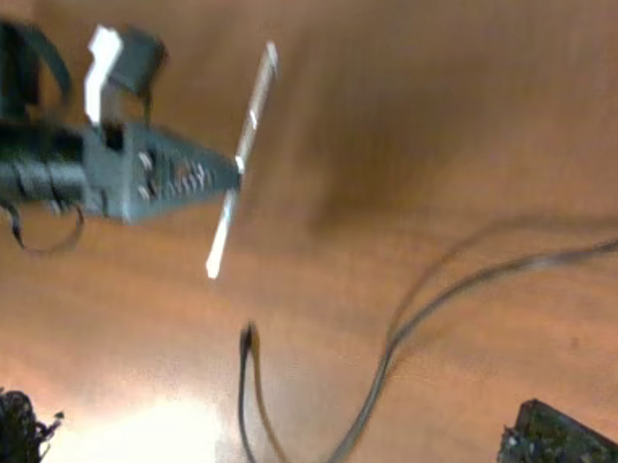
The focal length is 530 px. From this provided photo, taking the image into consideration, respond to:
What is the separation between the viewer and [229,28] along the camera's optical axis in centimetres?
59.2

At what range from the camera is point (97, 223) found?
655mm

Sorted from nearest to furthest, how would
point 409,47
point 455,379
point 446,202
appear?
point 455,379
point 446,202
point 409,47

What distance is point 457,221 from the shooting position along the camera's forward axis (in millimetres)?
384

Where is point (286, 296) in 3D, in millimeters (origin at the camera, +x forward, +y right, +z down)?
(456, -20, 56)

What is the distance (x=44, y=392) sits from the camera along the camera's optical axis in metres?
0.636

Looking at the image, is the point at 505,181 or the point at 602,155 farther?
the point at 505,181

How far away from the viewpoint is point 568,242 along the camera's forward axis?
1.112 feet

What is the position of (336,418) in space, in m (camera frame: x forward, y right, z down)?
(0.401, 0.020, 0.143)

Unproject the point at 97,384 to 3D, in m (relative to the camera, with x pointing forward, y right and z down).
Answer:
(0.578, -0.239, 0.174)

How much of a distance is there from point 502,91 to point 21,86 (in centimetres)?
34.5

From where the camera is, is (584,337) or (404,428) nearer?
(584,337)

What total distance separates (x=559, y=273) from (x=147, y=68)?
1.020ft

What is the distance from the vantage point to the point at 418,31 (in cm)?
44.3

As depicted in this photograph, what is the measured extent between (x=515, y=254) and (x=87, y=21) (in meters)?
0.753

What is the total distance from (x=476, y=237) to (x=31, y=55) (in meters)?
0.341

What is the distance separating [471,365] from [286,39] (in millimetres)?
361

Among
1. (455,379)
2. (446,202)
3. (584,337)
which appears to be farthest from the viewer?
(446,202)

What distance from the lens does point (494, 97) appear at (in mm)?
390

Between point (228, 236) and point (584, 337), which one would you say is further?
point (228, 236)

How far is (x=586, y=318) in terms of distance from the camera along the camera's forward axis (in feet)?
1.062

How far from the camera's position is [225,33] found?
23.45 inches

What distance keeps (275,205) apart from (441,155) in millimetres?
160
